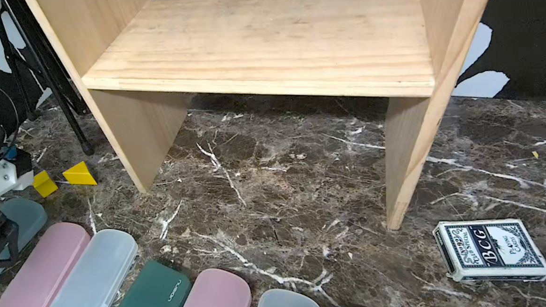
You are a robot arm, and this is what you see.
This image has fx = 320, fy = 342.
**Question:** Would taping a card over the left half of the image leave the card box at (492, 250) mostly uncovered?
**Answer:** yes

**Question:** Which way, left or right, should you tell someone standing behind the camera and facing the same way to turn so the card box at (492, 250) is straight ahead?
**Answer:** right

